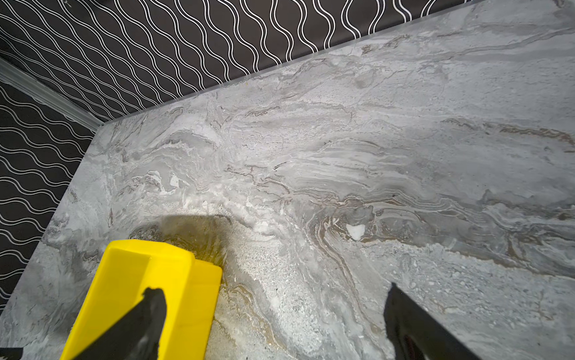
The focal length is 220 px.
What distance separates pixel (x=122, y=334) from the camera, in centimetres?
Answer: Pixel (x=122, y=334) sits 6.6 cm from the camera.
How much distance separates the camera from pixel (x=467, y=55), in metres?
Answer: Pixel (x=467, y=55) is at a depth of 0.298 m.
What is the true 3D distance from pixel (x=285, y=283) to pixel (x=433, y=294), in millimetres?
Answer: The estimated distance from pixel (x=433, y=294) to pixel (x=285, y=283) is 154 mm.
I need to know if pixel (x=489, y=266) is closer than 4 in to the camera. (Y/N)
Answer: N
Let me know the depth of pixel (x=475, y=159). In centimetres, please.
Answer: From where the picture was taken, pixel (x=475, y=159) is about 24.8 cm away.
